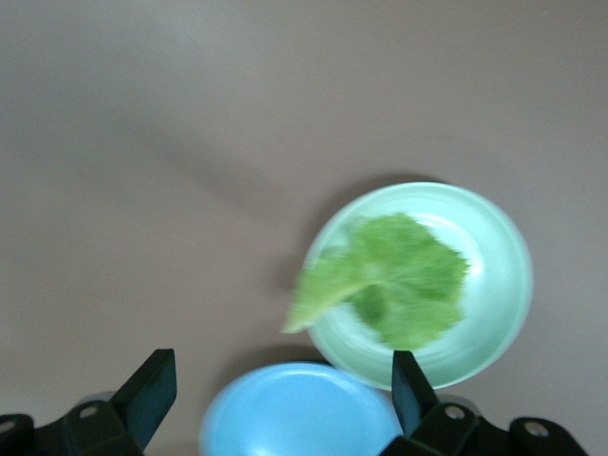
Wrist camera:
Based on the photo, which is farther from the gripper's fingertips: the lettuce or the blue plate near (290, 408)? the blue plate
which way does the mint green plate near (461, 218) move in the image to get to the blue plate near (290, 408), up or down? down
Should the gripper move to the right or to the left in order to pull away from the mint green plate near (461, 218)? left
